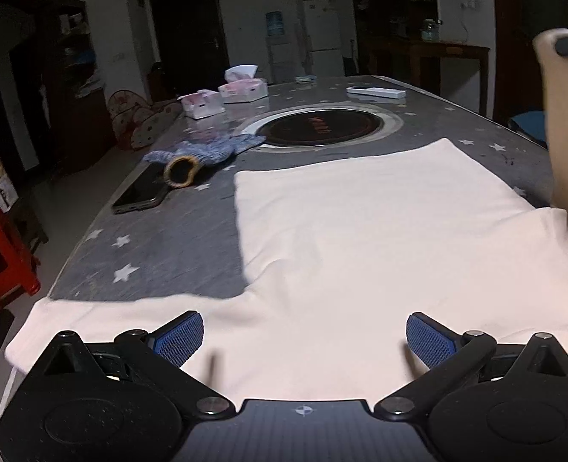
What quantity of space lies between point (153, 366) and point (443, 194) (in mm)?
294

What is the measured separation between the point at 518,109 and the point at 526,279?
2.572 m

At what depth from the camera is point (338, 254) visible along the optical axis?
23.2cm

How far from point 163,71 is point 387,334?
477.2 centimetres

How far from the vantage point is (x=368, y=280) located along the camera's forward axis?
20.2cm

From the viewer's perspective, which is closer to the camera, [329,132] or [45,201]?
[329,132]

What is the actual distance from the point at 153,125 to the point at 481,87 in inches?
128.59

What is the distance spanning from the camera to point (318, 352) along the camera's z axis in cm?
16.1

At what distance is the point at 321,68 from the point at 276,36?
0.876m

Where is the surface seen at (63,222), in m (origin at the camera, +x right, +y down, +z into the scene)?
(-1.737, -0.075, 2.050)

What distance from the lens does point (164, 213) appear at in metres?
0.351

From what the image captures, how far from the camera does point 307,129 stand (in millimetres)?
553

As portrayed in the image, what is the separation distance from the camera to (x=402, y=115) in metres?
0.555

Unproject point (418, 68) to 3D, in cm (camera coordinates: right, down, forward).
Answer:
(93.7, -117.2, 189.8)

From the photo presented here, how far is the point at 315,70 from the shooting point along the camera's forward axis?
13.706ft

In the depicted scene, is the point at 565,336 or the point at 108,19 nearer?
the point at 565,336

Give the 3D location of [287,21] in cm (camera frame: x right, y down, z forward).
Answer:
(0.5, -317.2, 404.7)

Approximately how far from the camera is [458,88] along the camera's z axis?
7.983ft

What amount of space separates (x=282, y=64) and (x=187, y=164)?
15.432 feet

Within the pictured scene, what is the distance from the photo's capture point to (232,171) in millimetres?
423

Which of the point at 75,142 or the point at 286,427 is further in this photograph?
the point at 75,142

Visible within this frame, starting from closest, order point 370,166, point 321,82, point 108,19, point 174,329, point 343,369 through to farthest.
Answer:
1. point 174,329
2. point 343,369
3. point 370,166
4. point 321,82
5. point 108,19

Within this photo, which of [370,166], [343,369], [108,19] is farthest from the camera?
[108,19]
